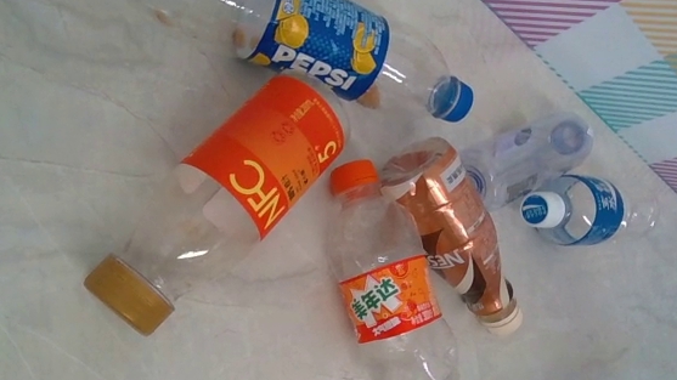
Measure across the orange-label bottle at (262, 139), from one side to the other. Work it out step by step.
Real size ≈ 5.3 cm
Opposite edges: (236, 113), (310, 185)
Size in pixels = √((310 − 236)² + (185 − 113)²) = 103 px
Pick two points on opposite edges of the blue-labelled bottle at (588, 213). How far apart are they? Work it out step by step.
Real size ≈ 6.0 cm
Opposite edges: (588, 176), (588, 244)
Size in pixels = 244 − 176 = 68 px
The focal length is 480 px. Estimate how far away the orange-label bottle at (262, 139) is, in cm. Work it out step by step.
Distance = focal length × real size ÷ size in pixels = 480 × 5.3 ÷ 103 = 24.7 cm
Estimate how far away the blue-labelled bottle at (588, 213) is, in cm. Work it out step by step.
Distance = focal length × real size ÷ size in pixels = 480 × 6.0 ÷ 68 = 42.4 cm
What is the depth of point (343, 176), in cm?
30.9
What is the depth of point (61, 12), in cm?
24.8
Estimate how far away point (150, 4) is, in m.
0.261
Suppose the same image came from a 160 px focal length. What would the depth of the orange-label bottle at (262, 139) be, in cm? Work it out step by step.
Distance = focal length × real size ÷ size in pixels = 160 × 5.3 ÷ 103 = 8.2 cm
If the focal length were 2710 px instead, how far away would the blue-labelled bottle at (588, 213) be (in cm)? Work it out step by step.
Distance = focal length × real size ÷ size in pixels = 2710 × 6.0 ÷ 68 = 239.1 cm
